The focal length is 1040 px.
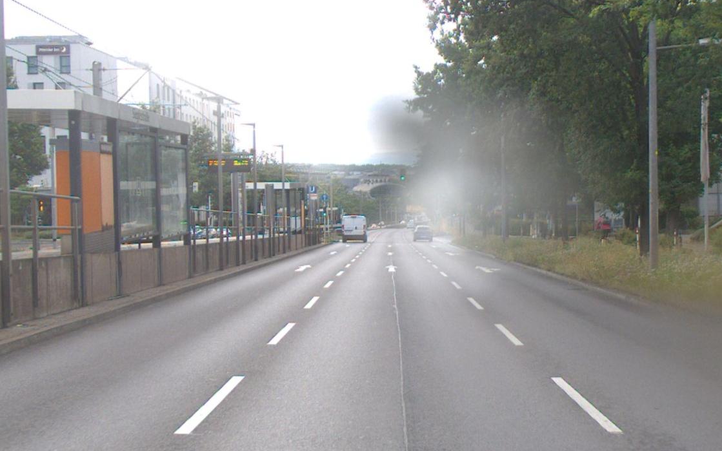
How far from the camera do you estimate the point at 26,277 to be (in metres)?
15.0

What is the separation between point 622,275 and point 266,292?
8.14 metres

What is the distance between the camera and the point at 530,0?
26508 millimetres

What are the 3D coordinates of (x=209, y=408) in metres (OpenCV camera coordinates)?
(-1.29, 1.49, 8.98)

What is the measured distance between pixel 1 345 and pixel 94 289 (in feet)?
19.5

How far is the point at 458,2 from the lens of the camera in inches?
969

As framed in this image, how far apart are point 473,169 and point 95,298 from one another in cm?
4123

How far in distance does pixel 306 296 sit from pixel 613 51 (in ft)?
32.2

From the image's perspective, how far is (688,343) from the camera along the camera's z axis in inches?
542

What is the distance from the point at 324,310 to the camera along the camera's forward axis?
63.4 feet

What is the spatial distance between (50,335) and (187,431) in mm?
6690

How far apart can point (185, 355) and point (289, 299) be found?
9.22 meters

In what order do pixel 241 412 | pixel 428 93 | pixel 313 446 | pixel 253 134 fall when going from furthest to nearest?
1. pixel 428 93
2. pixel 253 134
3. pixel 241 412
4. pixel 313 446

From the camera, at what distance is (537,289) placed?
24988mm

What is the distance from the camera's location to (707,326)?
15.9 m

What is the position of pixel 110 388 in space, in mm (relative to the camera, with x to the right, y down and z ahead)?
(-2382, 1484, 10073)

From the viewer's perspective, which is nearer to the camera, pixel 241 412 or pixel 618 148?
pixel 241 412

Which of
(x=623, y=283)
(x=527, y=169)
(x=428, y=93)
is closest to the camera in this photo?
(x=623, y=283)

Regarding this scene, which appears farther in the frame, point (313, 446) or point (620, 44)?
point (620, 44)

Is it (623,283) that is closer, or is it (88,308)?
(88,308)

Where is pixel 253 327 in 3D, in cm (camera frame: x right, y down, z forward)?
(-164, 149, 1607)

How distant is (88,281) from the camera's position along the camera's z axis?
707 inches

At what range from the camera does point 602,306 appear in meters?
19.8
